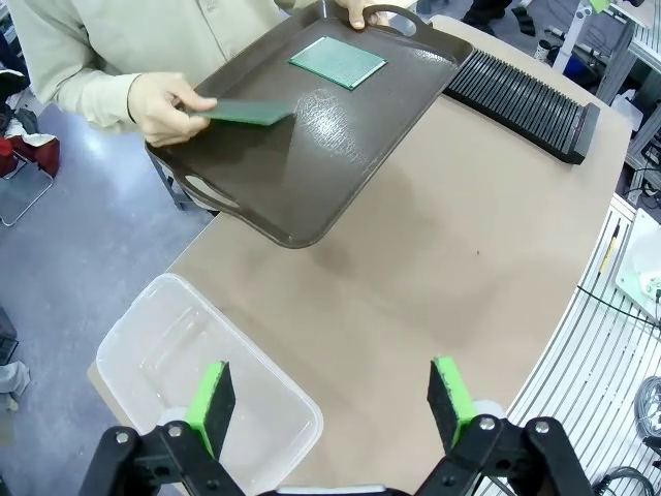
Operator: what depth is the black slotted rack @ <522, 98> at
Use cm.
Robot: It's 68.7 centimeters away.
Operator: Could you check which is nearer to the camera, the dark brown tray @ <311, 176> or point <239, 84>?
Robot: The dark brown tray @ <311, 176> is closer to the camera.
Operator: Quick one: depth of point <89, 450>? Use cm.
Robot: The camera is 131.4 centimeters from point <89, 450>.
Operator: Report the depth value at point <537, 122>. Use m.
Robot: Point <537, 122> sits about 0.662 meters away.
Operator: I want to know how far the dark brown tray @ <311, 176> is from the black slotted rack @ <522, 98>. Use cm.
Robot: Roughly 56.9 centimeters in a straight line.
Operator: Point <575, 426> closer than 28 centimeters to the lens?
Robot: No.
